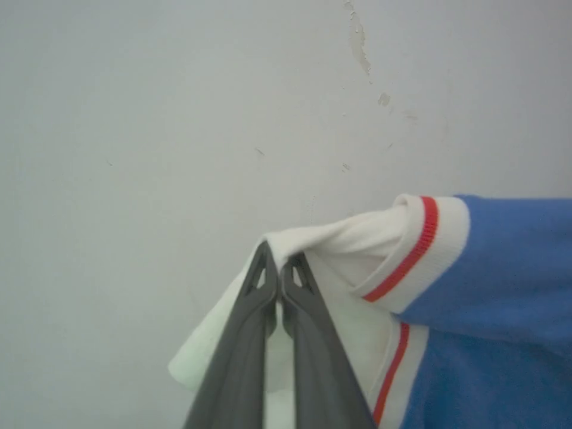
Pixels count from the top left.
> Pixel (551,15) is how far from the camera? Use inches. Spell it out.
fifteen inches
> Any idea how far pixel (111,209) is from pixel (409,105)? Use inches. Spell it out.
seventeen inches
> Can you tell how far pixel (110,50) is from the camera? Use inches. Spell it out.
fourteen inches
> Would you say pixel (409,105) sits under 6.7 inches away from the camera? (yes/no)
no
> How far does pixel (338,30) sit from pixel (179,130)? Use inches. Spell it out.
nine inches
